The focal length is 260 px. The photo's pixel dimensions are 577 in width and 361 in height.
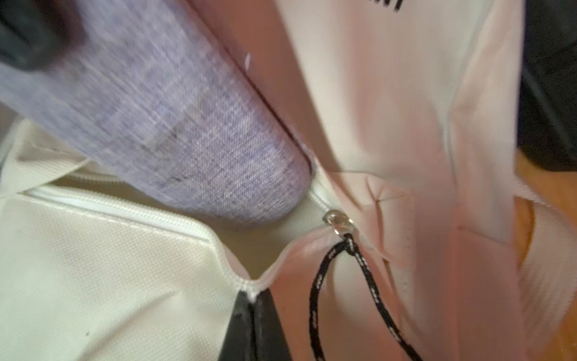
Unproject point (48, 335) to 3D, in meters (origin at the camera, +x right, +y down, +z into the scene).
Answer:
(-0.081, 0.049, 0.083)

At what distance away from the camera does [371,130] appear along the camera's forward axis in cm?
16.4

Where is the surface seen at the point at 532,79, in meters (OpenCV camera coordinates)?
(0.165, -0.066, 0.197)

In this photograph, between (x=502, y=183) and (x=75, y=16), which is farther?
(x=502, y=183)

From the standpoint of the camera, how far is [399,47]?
0.576 feet

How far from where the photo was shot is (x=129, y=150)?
3.11 inches

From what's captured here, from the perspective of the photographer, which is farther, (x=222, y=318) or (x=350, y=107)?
(x=350, y=107)

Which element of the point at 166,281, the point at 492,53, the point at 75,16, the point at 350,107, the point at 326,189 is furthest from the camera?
the point at 492,53

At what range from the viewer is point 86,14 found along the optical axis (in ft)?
0.17

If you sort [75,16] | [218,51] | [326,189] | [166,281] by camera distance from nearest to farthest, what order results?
1. [75,16]
2. [218,51]
3. [166,281]
4. [326,189]

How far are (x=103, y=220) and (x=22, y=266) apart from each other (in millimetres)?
28

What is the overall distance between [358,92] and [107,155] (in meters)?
0.14

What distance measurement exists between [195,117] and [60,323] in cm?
8.0

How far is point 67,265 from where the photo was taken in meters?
0.09

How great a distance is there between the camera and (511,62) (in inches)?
7.26

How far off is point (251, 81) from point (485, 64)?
175 millimetres

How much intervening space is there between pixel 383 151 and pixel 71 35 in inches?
6.14

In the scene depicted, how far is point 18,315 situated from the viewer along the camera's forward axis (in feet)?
0.27

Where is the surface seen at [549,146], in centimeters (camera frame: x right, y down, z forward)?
(18.4, -2.5, 21.3)

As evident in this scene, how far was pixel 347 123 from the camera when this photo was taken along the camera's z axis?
156 mm

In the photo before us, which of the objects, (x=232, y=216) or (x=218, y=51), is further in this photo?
(x=232, y=216)

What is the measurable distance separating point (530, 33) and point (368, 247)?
6.87 inches

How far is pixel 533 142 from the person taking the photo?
22.0 cm
